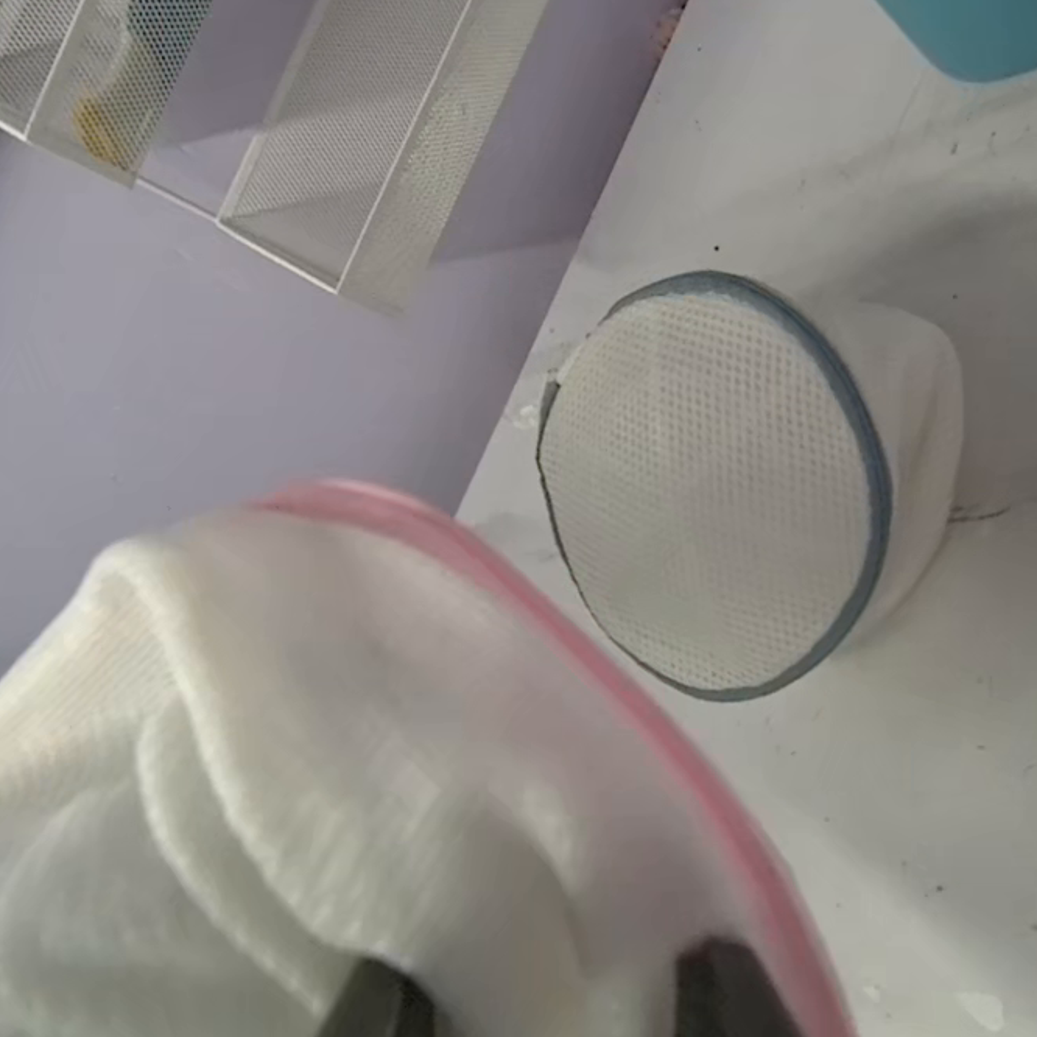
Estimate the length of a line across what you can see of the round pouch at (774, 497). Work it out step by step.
Actual span ≈ 17.3 cm
Endpoints: (538, 448), (943, 533)
Span in pixels = √((943 − 538)² + (533 − 448)²) = 414 px
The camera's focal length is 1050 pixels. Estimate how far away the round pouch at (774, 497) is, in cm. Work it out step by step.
Distance from the camera = focal length × actual span ÷ span in pixels = 1050 × 17.3 ÷ 414 = 43.9 cm
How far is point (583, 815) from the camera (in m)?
0.098
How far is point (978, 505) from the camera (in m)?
0.436
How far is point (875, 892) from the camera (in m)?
0.415
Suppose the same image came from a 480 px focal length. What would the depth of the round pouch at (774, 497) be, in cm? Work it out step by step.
Distance from the camera = focal length × actual span ÷ span in pixels = 480 × 17.3 ÷ 414 = 20.1 cm
